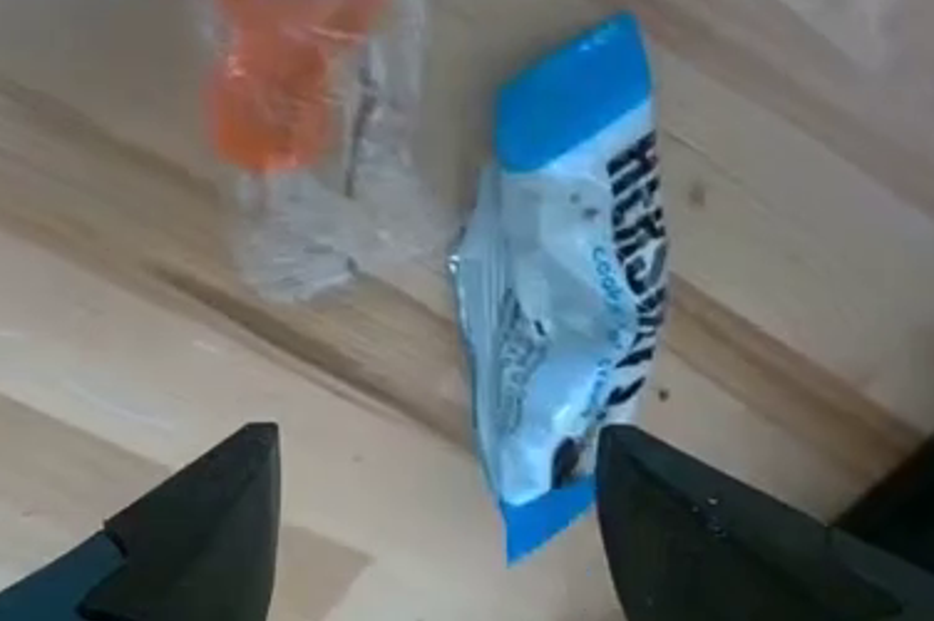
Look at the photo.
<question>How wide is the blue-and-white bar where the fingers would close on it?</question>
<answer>Approximately 35 millimetres.</answer>
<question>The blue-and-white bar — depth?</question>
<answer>Approximately 129 millimetres.</answer>
